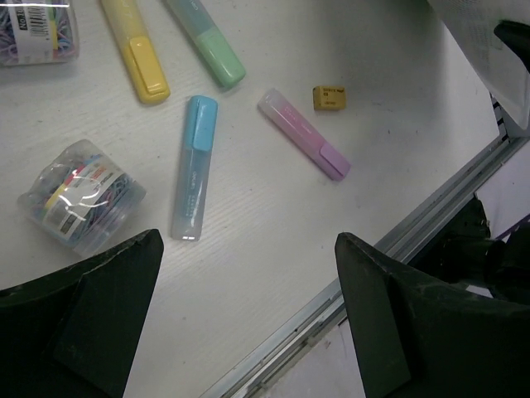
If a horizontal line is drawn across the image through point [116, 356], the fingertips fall above it.
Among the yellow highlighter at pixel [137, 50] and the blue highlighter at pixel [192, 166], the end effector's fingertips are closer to the blue highlighter.
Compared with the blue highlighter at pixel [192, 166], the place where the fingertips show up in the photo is lower.
